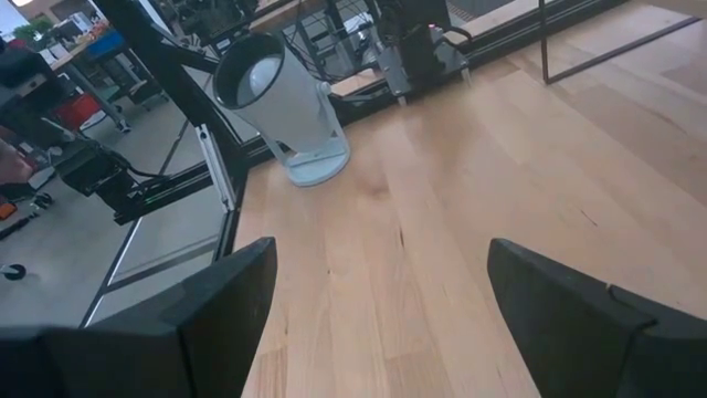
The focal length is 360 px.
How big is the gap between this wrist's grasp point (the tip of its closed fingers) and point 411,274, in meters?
0.25

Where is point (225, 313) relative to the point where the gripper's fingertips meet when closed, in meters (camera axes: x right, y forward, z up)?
(-0.036, -0.038, -0.005)

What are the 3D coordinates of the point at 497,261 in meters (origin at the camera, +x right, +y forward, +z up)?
(0.042, 0.103, -0.019)

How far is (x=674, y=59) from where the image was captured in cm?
41.2

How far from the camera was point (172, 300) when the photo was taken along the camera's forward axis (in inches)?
2.61

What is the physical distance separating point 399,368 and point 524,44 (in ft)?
1.72

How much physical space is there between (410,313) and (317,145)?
0.948 ft

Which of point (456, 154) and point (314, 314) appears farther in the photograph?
point (456, 154)

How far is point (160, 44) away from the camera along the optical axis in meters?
0.51

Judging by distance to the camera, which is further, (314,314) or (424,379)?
(314,314)

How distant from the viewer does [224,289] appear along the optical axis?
2.78 inches

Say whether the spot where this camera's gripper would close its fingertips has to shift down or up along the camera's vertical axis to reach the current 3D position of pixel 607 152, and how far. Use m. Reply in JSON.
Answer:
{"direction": "up", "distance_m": 0.064}

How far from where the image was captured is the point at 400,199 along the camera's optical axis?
1.418 ft

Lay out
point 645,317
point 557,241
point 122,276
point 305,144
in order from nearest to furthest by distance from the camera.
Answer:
1. point 645,317
2. point 557,241
3. point 305,144
4. point 122,276

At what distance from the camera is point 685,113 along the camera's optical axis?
0.35m

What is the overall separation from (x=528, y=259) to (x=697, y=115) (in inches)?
15.74

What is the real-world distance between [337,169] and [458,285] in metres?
0.26

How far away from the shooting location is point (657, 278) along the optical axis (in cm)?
26.1

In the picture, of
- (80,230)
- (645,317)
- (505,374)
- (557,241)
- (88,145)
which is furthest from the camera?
(80,230)

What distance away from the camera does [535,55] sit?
0.54 metres

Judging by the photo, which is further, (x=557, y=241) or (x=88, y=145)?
(x=88, y=145)

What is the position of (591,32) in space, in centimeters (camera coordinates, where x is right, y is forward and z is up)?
(35.0, 52.0, 24.1)

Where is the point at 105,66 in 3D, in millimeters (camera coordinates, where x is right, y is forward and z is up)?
(-2780, 3969, 1454)

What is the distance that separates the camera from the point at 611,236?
0.971 feet

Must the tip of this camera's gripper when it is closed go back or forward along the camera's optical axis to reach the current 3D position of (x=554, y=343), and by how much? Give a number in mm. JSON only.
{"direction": "back", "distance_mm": 30}

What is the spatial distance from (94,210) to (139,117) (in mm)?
1842

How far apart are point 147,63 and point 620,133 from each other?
60.9 centimetres
